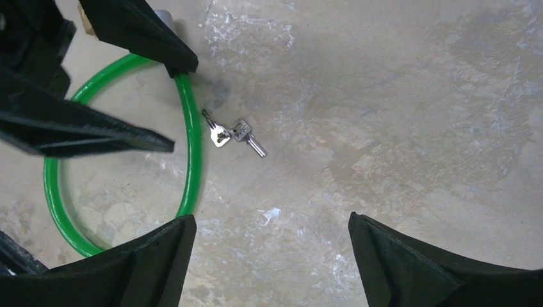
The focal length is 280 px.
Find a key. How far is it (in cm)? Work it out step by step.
Location: (240, 131)
Edges: (234, 124), (265, 155)
Size in the image = √((265 − 234)² + (155 − 124)²) = 44 px
Physical size ≈ 4.1 cm
Distance from the camera = focal length × physical size / size in the image = 280 × 4.1 / 44 = 26.1 cm
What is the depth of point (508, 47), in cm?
19.6
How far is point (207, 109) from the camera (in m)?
0.262
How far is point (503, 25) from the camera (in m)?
0.196
